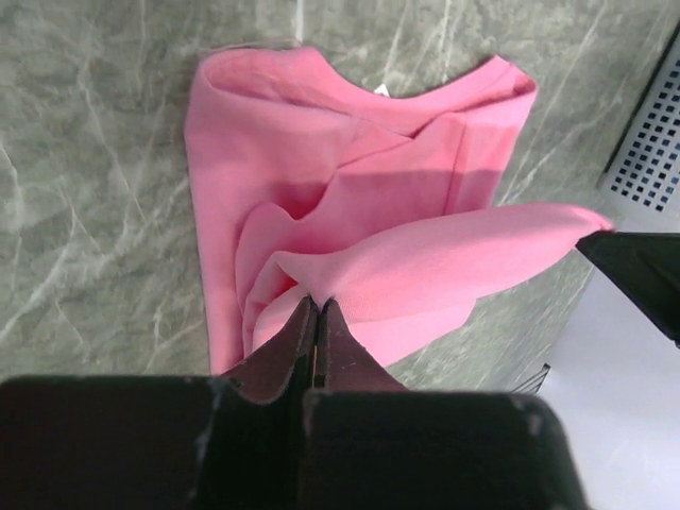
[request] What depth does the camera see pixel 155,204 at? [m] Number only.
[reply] 0.189
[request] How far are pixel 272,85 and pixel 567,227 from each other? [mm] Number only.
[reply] 186
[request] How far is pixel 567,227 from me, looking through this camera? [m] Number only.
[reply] 0.245
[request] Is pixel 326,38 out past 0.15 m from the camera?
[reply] Yes.
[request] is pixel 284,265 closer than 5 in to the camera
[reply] No.
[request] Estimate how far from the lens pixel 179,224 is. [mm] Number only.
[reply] 201
